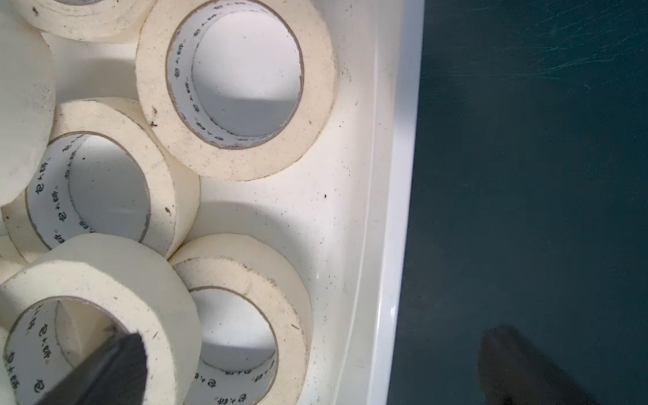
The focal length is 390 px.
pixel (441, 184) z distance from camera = 26 centimetres
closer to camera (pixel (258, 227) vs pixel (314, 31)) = pixel (314, 31)
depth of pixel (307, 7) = 20 centimetres
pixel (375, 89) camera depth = 24 centimetres
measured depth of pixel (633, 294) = 28 centimetres
